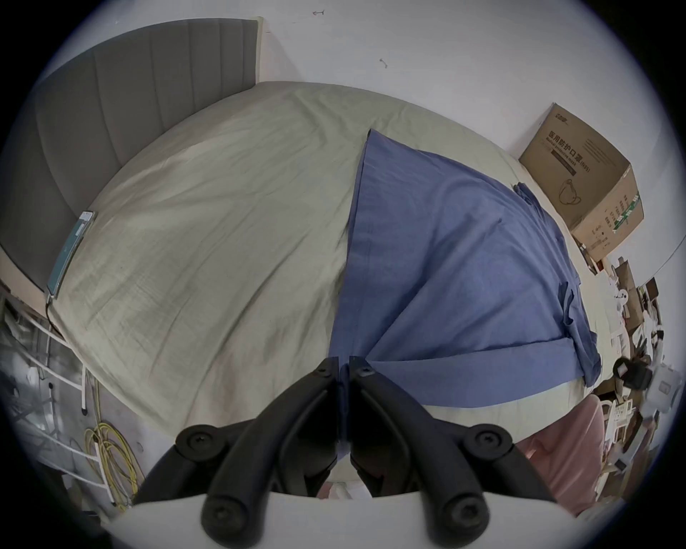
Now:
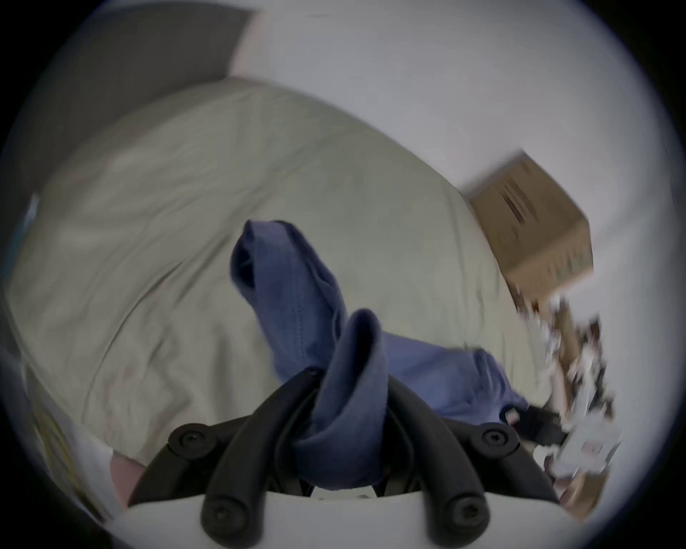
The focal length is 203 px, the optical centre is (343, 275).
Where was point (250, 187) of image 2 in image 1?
[352, 156]
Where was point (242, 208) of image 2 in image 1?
[355, 172]
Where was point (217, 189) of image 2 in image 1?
[320, 159]
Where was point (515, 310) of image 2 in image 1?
[586, 262]
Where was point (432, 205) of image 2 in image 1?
[496, 167]
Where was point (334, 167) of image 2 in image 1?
[409, 138]
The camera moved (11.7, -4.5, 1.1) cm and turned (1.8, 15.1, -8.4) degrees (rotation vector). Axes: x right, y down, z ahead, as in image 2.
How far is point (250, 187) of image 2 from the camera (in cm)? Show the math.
Same point in image 1: (352, 156)
Lens distortion: too large to triangulate
Estimated depth ~ 29.5 cm
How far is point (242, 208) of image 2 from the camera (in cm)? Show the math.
Same point in image 1: (355, 172)
Lens distortion: too large to triangulate
Estimated depth ~ 27.1 cm
